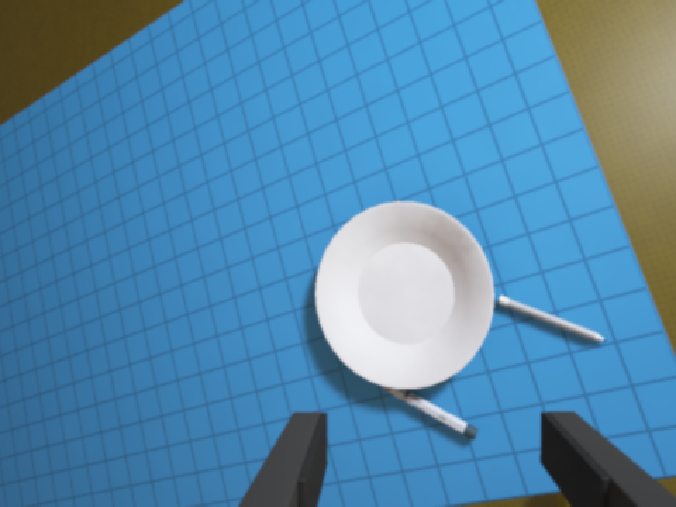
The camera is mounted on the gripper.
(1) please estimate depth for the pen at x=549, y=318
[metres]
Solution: roughly 0.353 metres
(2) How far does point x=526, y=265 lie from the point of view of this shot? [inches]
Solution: roughly 14.6 inches
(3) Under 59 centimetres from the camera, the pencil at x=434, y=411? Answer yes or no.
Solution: yes
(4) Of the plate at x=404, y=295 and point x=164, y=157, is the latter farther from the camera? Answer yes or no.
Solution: yes
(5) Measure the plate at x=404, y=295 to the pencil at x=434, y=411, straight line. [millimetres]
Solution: roughly 115 millimetres
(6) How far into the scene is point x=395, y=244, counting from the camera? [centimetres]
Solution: roughly 42.5 centimetres
